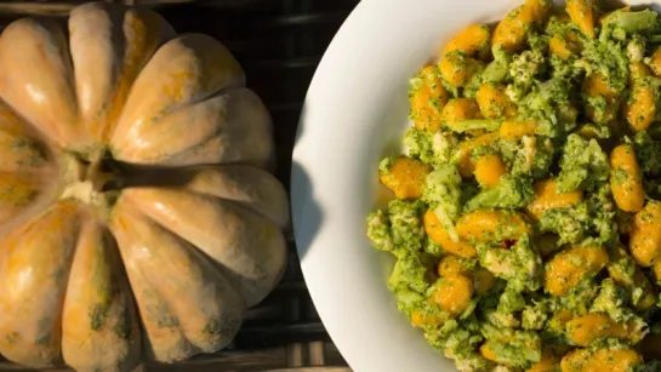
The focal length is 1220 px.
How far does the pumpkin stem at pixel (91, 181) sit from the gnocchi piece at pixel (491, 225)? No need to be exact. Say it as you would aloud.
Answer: Sixteen centimetres
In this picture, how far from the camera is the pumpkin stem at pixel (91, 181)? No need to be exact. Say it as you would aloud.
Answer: Forty-seven centimetres
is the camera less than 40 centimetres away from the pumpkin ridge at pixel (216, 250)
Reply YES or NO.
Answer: NO
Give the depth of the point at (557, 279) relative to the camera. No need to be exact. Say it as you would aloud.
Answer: Fifty centimetres
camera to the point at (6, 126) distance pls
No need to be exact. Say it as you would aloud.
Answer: Fifty centimetres
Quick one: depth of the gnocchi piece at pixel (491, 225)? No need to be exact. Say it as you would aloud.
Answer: Fifty centimetres
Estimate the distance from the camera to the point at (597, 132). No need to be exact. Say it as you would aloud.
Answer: Fifty centimetres
